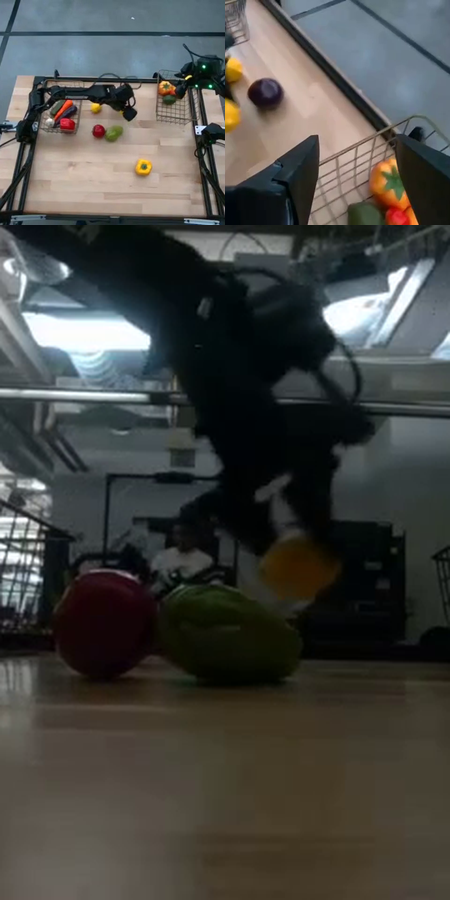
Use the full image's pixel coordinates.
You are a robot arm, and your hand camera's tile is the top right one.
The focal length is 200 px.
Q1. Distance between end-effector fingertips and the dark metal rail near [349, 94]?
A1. It measures 33.3 centimeters.

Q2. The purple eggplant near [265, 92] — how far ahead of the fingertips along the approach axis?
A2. 28.3 centimeters more.

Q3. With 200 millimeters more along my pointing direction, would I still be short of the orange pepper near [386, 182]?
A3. No.

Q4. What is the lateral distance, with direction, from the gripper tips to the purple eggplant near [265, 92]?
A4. Roughly 14.8 centimeters to the left.

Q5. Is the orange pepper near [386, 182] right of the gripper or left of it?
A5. That's right.

